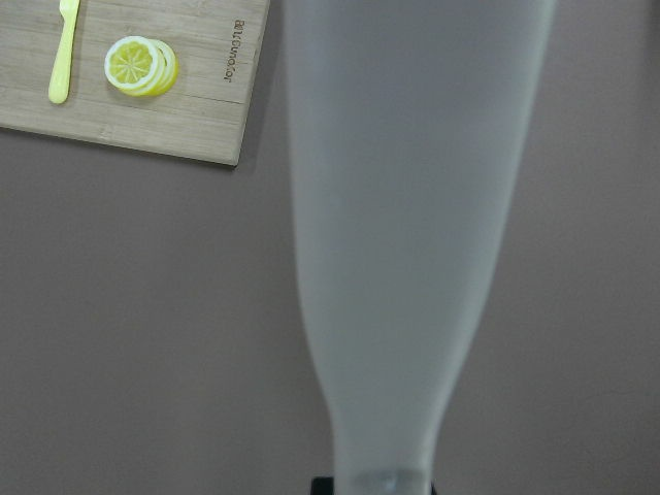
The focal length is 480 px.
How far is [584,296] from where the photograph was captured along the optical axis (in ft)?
1.579

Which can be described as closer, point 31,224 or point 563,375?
point 563,375

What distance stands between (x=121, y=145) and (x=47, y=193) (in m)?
0.101

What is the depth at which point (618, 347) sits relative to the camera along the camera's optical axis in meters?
0.475

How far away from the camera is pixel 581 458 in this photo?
46.8 cm

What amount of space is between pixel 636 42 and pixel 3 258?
0.722m

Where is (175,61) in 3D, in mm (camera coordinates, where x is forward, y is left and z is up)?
(511, 167, 198)

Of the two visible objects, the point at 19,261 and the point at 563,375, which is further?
the point at 19,261

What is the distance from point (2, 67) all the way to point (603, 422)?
0.741 metres

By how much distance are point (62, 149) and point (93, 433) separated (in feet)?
1.023

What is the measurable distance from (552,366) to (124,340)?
1.452 ft

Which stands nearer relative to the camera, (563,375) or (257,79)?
(563,375)

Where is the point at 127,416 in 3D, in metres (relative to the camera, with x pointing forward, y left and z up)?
(0.499, 0.214, -0.178)

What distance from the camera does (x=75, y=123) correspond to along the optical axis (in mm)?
519

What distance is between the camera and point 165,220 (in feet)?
1.694

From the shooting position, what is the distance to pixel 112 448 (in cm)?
49.7

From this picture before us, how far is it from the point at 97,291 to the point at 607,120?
0.569 meters

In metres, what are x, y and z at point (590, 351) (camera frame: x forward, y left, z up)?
(0.476, -0.259, -0.105)

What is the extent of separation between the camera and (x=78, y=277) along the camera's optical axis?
517 millimetres

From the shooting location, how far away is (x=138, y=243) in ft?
1.692

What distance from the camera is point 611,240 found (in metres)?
0.484
